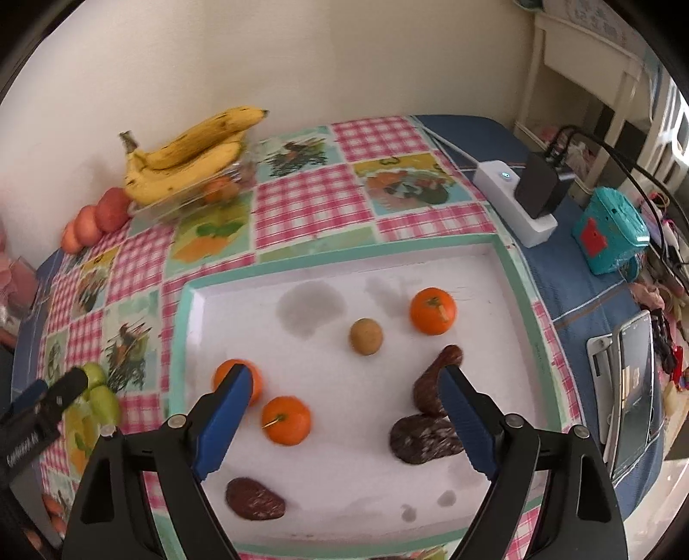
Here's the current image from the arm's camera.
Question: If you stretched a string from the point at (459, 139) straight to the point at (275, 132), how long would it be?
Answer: I'd say 11.8 inches.

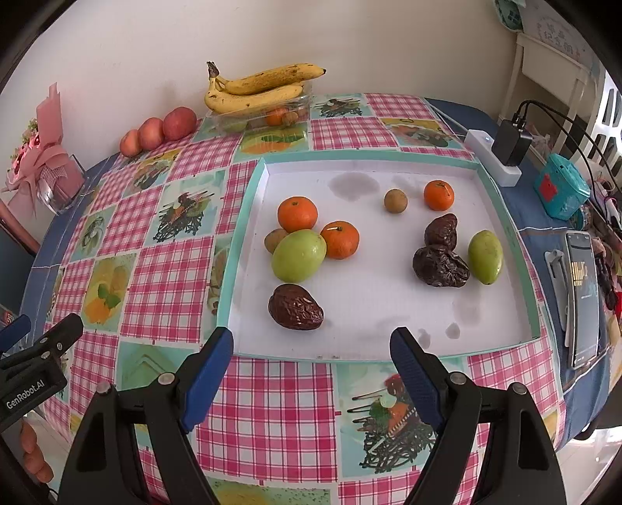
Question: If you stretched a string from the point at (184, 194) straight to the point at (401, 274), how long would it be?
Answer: I'd say 12.2 inches.

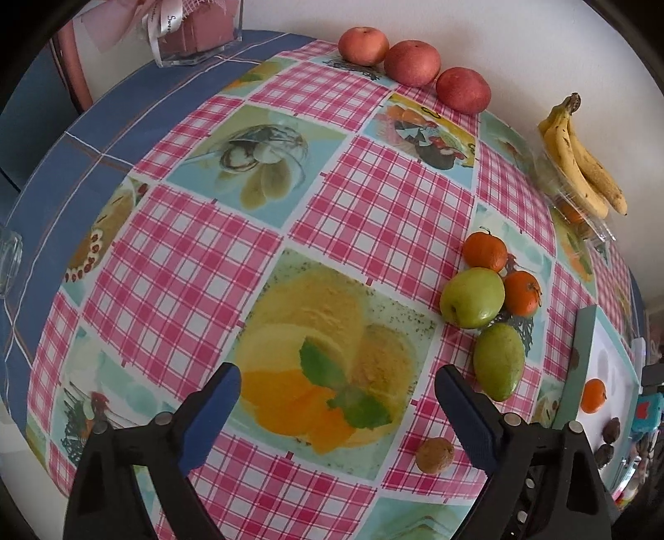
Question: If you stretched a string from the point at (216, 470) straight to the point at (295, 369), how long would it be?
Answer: I'd say 3.4 inches.

